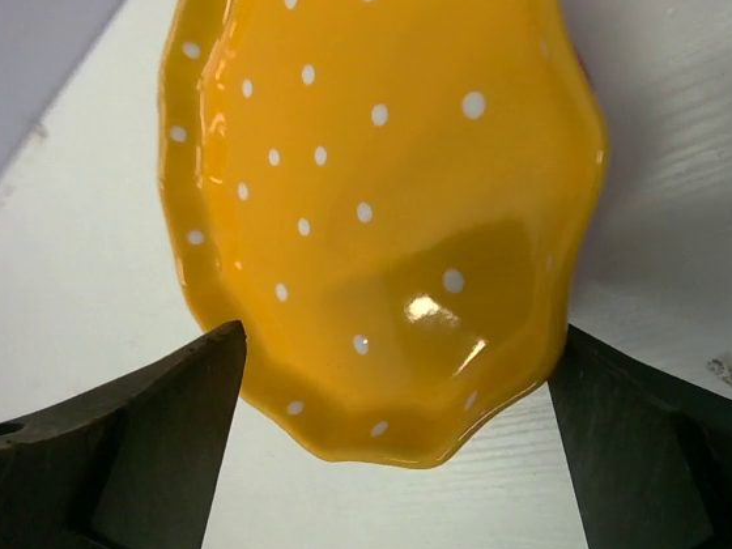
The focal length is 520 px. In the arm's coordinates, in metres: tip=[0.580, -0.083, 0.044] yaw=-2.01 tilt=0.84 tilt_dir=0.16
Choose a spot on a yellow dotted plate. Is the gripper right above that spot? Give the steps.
Yellow dotted plate: pixel (382, 130)
Spot straight below the gripper: (431, 313)
Offset right in the picture ≈ -0.019 m
Offset up in the picture ≈ 0.060 m
Picture right, in the arm's axes = (cos(yaw), sin(yaw)) = (cos(-2.01), sin(-2.01)) = (-0.425, -0.905)
Picture up, in the arm's axes = (-sin(yaw), cos(yaw)) = (0.905, -0.425)
Move = offset right · picture right + offset up · picture up = -0.019 · (-0.425, -0.905) + 0.060 · (0.905, -0.425) = (0.062, -0.008) m
Goal = tip + move = (0.580, -0.083) + (0.062, -0.008) = (0.642, -0.091) m
Distance to move = √(0.062² + (-0.008)²) = 0.063 m
Lined up (within 0.02 m)? 0.063 ≥ 0.02, so no
